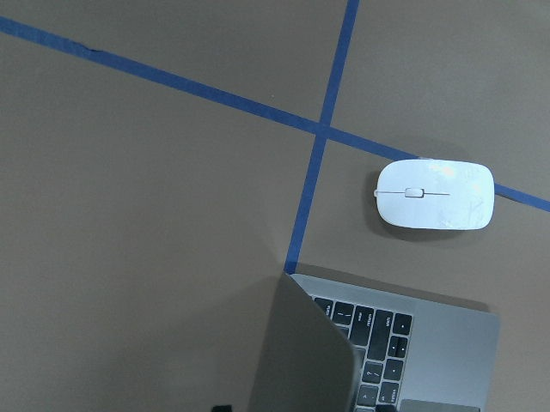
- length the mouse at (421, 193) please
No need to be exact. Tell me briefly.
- 10 cm or so.
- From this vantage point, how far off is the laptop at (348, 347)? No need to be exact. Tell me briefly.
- I'd estimate 18 cm.
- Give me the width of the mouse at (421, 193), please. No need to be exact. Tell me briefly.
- Somewhere near 6 cm.
